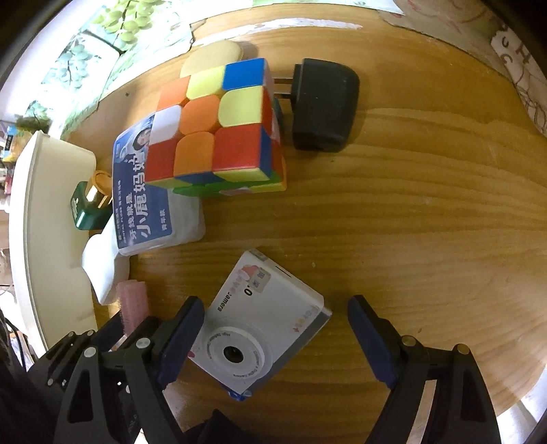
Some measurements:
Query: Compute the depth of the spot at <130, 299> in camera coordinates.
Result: 5.0 in
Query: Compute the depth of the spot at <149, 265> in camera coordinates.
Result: 5.7 in
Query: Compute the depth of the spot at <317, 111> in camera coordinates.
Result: 3.7 in
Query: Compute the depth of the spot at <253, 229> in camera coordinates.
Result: 5.0 in
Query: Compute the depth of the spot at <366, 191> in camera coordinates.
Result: 4.5 in
